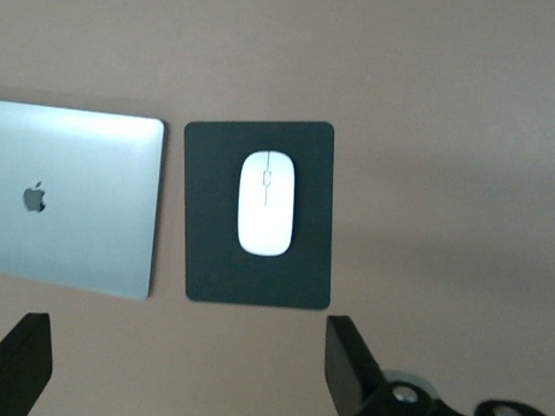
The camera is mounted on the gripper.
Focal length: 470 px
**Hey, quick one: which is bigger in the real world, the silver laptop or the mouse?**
the silver laptop

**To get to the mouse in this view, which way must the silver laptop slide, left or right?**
right

